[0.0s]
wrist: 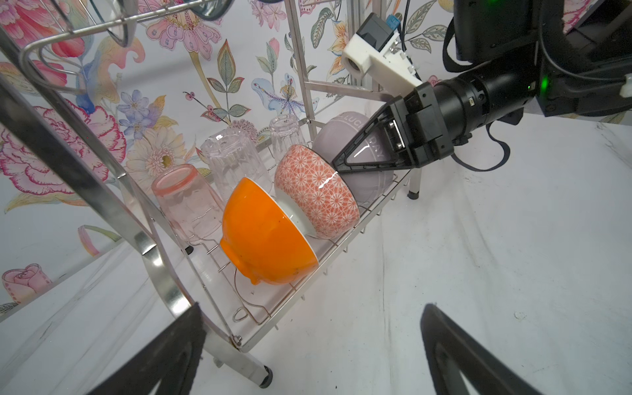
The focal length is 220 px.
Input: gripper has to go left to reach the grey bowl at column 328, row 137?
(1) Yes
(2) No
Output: (2) No
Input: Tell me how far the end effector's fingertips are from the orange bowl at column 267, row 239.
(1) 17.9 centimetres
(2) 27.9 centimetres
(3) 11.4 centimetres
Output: (3) 11.4 centimetres
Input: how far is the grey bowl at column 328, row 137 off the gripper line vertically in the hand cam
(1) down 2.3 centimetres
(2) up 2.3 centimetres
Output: (2) up 2.3 centimetres
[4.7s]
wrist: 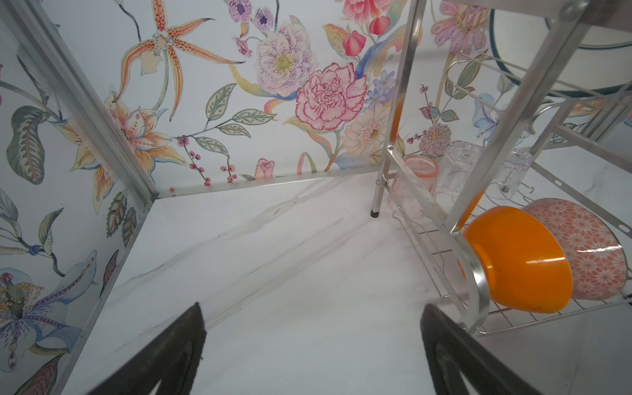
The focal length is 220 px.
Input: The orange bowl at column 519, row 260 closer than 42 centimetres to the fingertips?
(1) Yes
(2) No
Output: (1) Yes
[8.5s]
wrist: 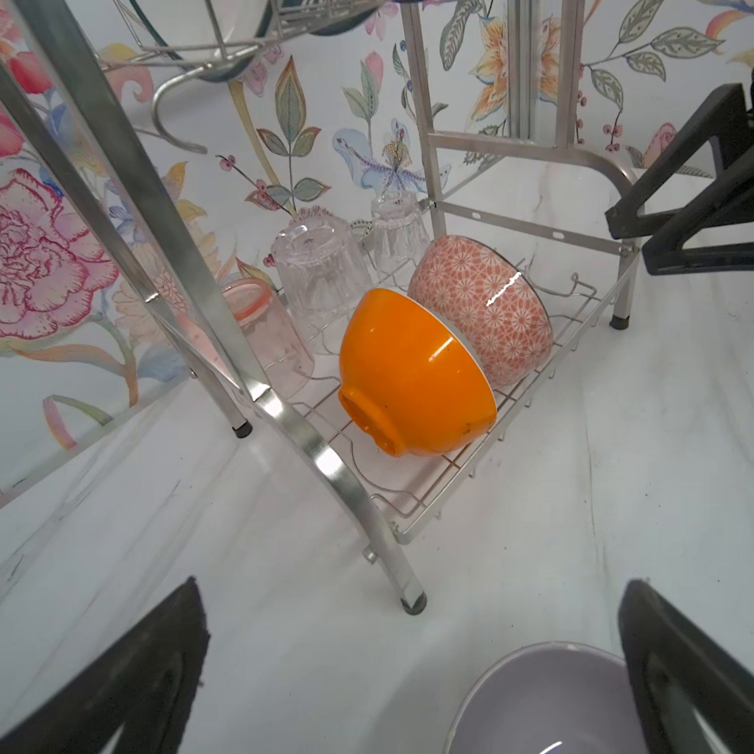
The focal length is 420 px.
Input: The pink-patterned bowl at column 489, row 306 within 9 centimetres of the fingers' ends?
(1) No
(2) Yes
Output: (1) No
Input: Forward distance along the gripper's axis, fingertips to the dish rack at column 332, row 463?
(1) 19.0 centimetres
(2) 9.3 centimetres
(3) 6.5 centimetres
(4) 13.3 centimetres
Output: (2) 9.3 centimetres
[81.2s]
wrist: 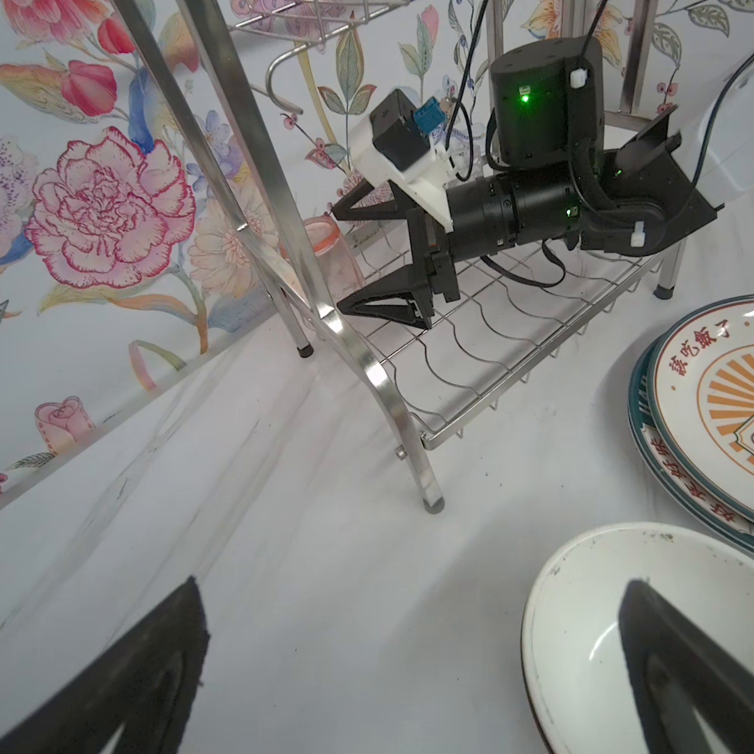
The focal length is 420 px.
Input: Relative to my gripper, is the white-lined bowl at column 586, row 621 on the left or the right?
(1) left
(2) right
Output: (2) right
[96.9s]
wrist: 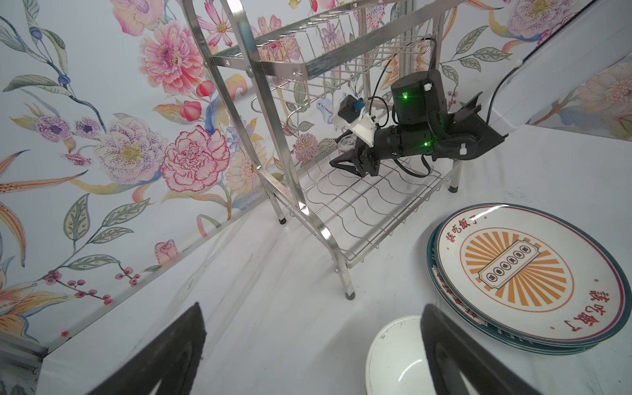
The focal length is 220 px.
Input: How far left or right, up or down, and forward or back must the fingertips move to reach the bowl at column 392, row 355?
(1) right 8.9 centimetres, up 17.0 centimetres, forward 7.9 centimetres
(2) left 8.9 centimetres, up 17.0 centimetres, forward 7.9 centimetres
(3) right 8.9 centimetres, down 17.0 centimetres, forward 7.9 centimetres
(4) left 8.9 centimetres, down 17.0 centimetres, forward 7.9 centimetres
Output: (3) right 8.9 centimetres, down 17.0 centimetres, forward 7.9 centimetres
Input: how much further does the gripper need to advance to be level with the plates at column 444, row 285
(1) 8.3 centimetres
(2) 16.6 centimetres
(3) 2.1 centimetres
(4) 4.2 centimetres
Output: (2) 16.6 centimetres
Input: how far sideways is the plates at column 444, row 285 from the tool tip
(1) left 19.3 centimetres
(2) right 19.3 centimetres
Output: (2) right 19.3 centimetres
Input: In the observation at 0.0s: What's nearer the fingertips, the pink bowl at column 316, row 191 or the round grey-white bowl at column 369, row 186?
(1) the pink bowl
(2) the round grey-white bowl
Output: (1) the pink bowl
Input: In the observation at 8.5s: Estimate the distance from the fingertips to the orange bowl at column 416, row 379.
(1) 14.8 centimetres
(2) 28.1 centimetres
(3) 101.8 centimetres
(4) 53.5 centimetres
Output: (1) 14.8 centimetres
